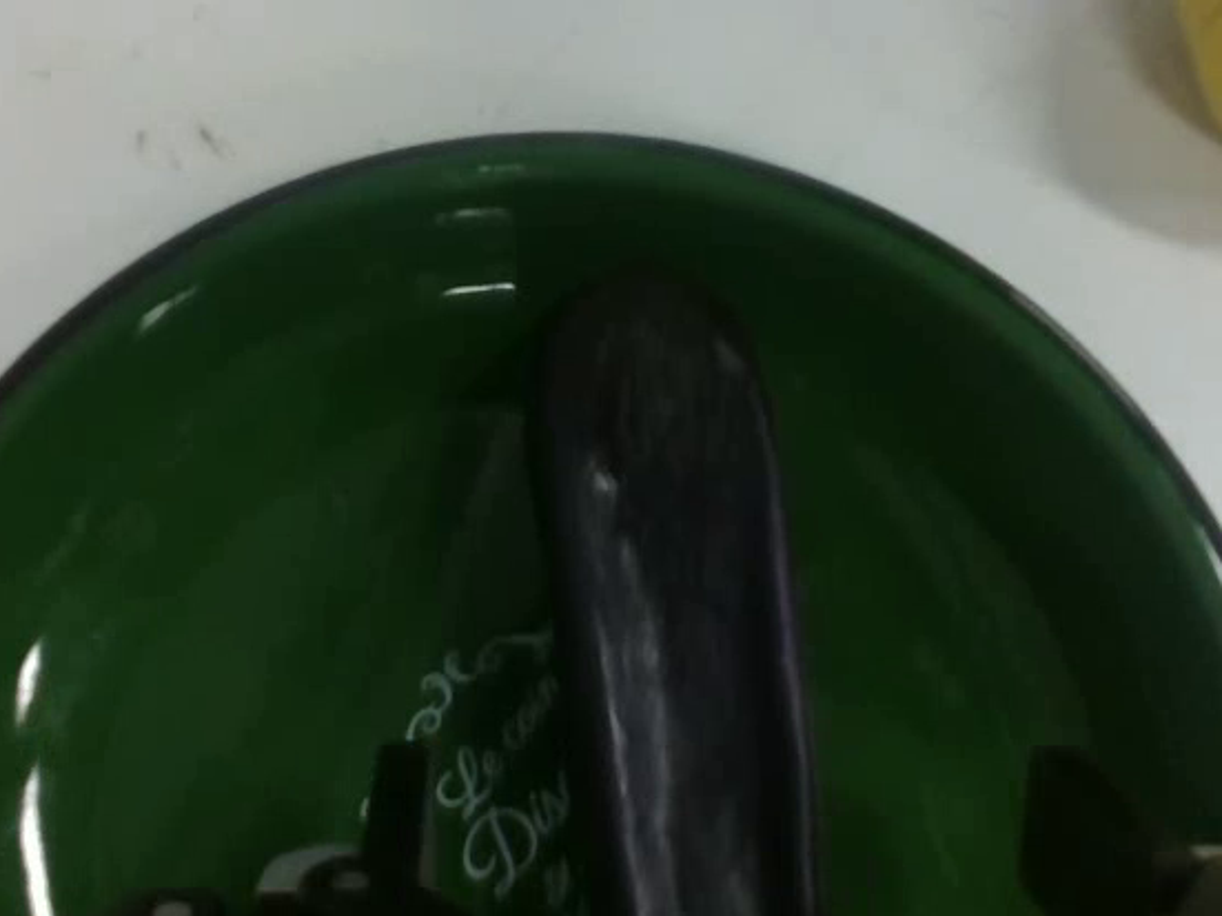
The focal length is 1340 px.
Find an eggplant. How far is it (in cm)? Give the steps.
Location: (675, 664)
Edge pixels: (557, 650), (791, 623)
Size in pixels = √((791 − 557)² + (650 − 623)²) = 236 px
Actual size ≈ 3.5 cm
Distance from the camera = focal length × actual size / size in pixels = 1340 × 3.5 / 236 = 19.9 cm
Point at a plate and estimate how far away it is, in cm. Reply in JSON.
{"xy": [92, 664], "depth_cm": 22.8}
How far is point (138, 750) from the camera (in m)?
0.228
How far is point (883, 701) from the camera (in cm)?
22.8
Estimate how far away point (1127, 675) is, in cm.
21.4
